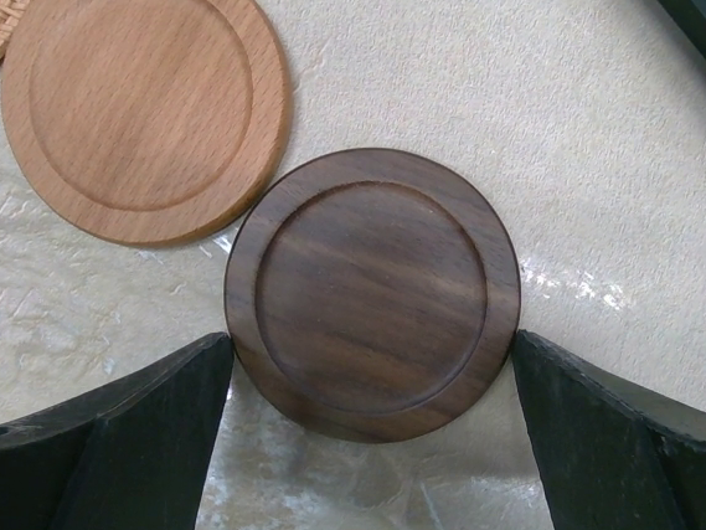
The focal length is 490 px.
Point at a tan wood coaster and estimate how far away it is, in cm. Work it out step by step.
Position in the image: (147, 88)
Edge pixels: (3, 112), (290, 112)
Size in the image = 290 − 3 = 287 px
Real size ≈ 9.0 cm
Distance = focal length × real size ÷ size in the image = 490 × 9.0 ÷ 287 = 15.4 cm
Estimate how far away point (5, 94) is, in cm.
14.9
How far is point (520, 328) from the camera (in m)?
0.152
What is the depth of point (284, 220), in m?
0.148
